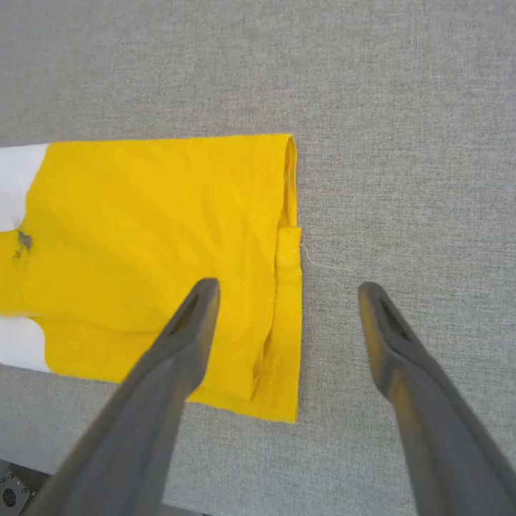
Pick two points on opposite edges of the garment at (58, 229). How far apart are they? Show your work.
Actual size: about 12.7 cm
Endpoints: (58, 142), (58, 373)
Apparent size = 373 - 142 = 231 px
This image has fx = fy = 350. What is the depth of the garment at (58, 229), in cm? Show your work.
Depth = focal length * actual size / apparent size = 350 * 12.7 / 231 = 19.2 cm
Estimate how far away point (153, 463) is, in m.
0.063
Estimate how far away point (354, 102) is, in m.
0.169
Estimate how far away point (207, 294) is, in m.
0.097
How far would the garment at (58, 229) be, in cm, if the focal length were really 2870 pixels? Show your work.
Depth = focal length * actual size / apparent size = 2870 * 12.7 / 231 = 157.8 cm
